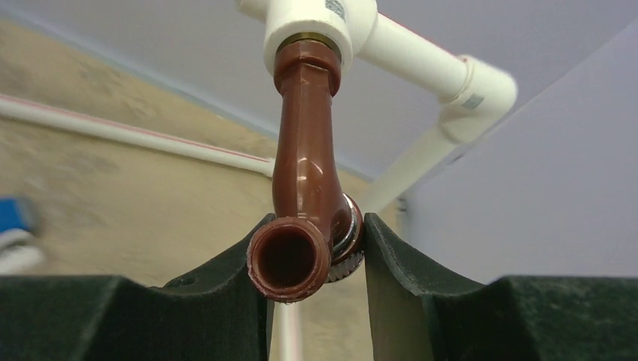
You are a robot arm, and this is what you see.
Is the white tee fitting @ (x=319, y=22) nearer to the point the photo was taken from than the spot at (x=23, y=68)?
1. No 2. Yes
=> 2
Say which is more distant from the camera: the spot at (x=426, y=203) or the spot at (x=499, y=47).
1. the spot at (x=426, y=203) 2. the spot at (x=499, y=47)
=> 1
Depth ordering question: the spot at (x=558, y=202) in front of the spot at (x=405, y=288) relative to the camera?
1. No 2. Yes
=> 1
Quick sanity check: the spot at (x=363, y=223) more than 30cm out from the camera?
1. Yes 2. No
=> 2
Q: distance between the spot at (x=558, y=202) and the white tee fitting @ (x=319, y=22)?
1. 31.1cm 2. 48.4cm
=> 2
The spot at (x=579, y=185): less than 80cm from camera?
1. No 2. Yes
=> 2
